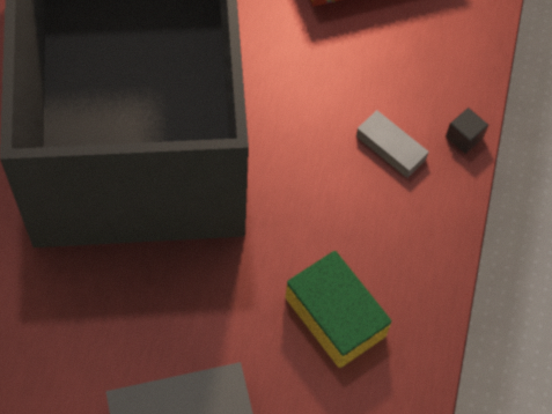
does the cube at (466, 130) exceed 2m in distance from the camera
Return a boolean. False
Depth reading at the sponge at (337, 308)? Roughly 0.985m
How far is the sponge at (337, 308) away from the block at (391, 143)? Roughly 0.195m
In terms of distance to the camera, which is greater: the surface at (537, 20) or the surface at (212, 304)? The surface at (537, 20)
depth from camera for the surface at (160, 154) Roughly 0.903m
Check whether the distance from the camera to the surface at (167, 74) is below 3m. Return a boolean. True
